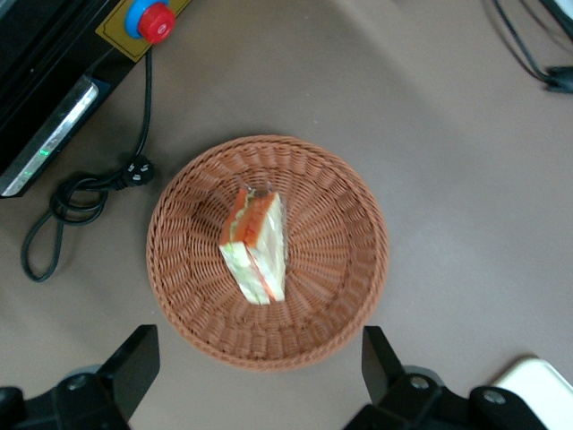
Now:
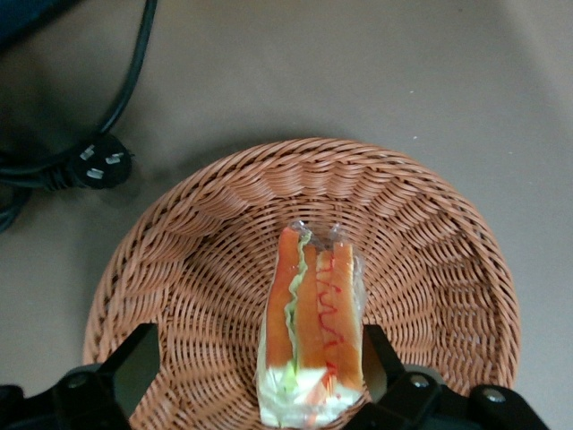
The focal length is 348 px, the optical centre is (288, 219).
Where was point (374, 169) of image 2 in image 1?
[278, 148]
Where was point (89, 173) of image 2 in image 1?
[133, 177]
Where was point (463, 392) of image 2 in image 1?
[364, 270]
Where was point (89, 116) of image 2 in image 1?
[128, 147]
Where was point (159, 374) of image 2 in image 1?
[190, 283]
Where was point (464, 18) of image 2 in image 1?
[333, 41]
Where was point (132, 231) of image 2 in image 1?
[158, 202]
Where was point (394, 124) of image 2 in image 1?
[300, 116]
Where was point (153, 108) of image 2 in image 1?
[160, 136]
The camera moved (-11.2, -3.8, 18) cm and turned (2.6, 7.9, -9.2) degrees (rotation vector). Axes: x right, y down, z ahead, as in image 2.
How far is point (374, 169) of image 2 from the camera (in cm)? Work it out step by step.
Match in image 1: (278, 148)
Lens distortion: small
Without the rotation = (278, 148) rotated by (-2.6, -7.9, 9.2) degrees = (240, 159)
Shift in x = 240 - 374 = -134 px
Pixels from centre = 240 - 288 = -48 px
Depth = (focal length * move right - pixels from centre * move ahead) / shift = (348 * (-11.2) - (-48) * 18) / (-134) = (-3897.6 - (-864)) / (-134) = -3033.6 / (-134) = 22.6 cm
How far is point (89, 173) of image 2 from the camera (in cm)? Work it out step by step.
Match in image 1: (133, 177)
Lens distortion: small
Without the rotation = (133, 177) rotated by (-2.6, -7.9, 9.2) degrees = (81, 161)
Shift in y = 161 - 173 = -12 px
Pixels from centre = 161 - 219 = -58 px
Depth = (focal length * move down - pixels from centre * move ahead) / shift = (348 * (-3.8) - (-58) * 18) / (-12) = (-1322.4 - (-1044)) / (-12) = -278.4 / (-12) = 23.2 cm
